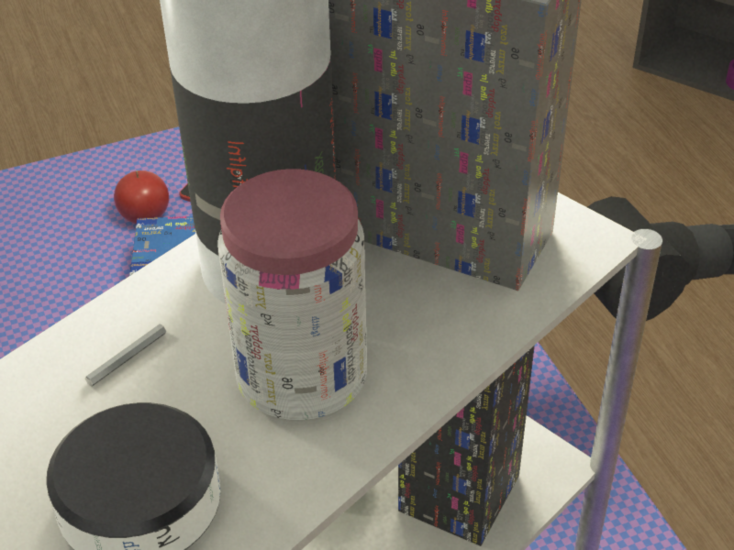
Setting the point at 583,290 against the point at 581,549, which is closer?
the point at 583,290

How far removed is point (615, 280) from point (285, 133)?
59.5 cm

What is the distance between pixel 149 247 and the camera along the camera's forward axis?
4.619 feet

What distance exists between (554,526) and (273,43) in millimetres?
728

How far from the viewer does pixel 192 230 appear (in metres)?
1.428

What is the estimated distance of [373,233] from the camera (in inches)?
29.91

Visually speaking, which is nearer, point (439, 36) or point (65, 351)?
point (439, 36)

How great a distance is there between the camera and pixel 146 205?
148.8cm

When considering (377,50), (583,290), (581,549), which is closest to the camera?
(377,50)

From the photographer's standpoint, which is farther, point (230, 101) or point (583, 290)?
point (583, 290)

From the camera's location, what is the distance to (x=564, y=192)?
9.017 ft

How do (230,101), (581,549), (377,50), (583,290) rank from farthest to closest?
(581,549) → (583,290) → (377,50) → (230,101)

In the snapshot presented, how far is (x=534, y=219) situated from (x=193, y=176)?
0.672 feet

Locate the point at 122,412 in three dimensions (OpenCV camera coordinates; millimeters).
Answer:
(-128, 72, 622)

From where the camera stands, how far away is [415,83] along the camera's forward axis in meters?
0.667

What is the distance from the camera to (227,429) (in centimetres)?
65.8

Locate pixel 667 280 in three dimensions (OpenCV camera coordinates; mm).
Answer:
(297, 5, 1173)

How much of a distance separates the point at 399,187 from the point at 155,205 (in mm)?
823

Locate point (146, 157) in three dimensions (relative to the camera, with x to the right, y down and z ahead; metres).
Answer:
(-0.304, -0.162, 1.632)

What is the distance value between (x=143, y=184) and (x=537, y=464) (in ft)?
2.433

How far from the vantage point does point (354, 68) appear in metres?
0.680

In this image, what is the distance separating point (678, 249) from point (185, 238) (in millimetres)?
576

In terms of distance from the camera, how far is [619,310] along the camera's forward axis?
2.654 feet
